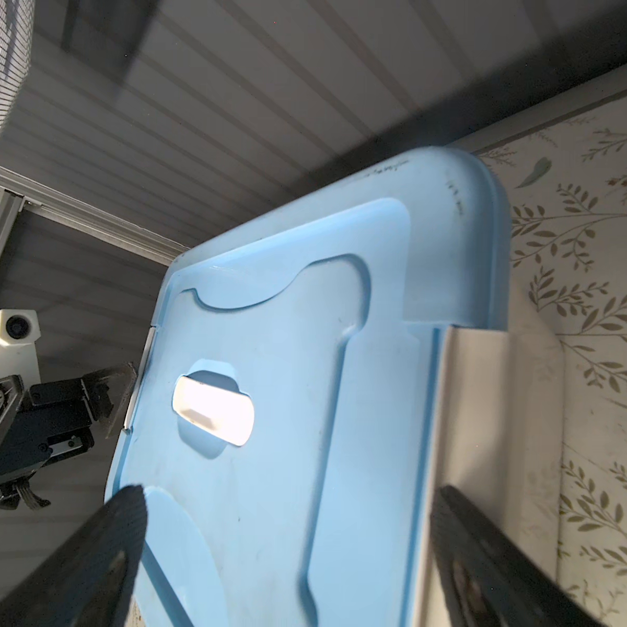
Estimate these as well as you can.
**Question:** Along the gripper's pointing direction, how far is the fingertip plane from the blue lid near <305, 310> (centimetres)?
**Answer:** 8.9 cm

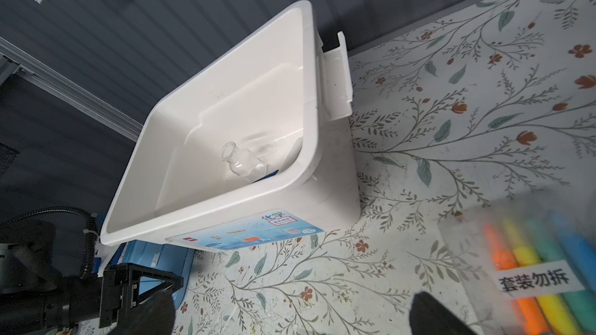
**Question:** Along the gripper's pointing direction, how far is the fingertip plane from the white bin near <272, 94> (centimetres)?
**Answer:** 32.3 cm

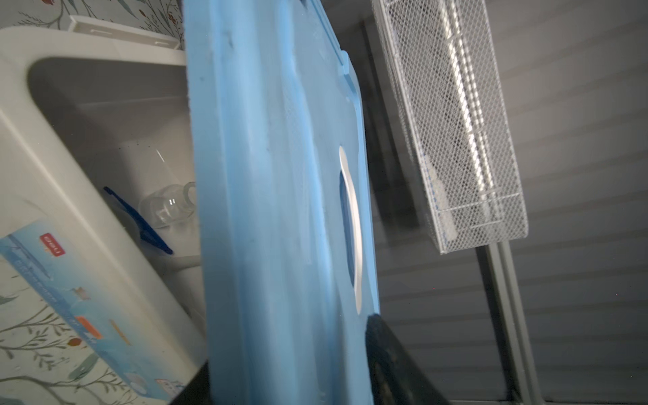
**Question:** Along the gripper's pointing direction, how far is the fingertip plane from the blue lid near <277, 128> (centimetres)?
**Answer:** 1.0 cm

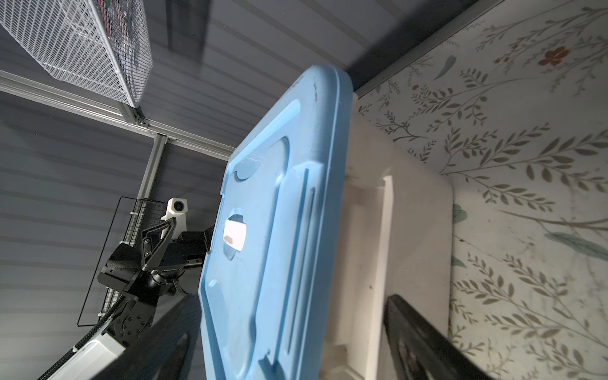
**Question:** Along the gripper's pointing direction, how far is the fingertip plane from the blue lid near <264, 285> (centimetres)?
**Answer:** 2.2 cm

